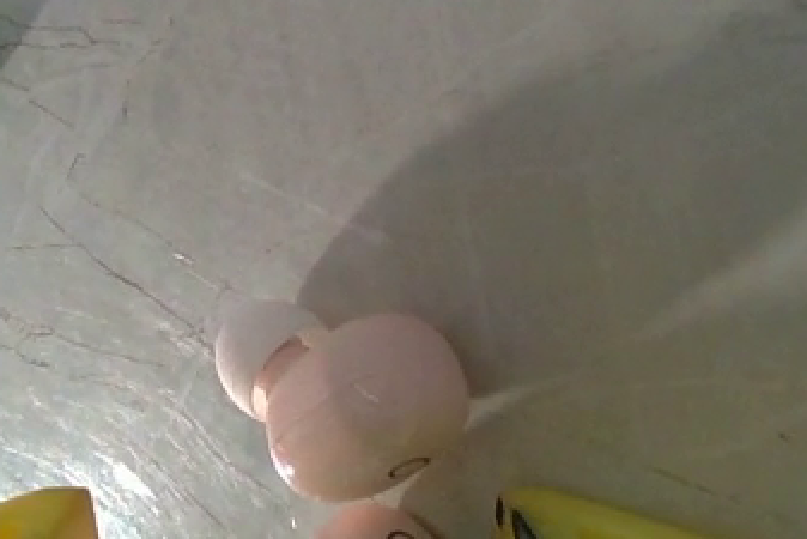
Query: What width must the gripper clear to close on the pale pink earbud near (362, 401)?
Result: approx. 1.7 centimeters
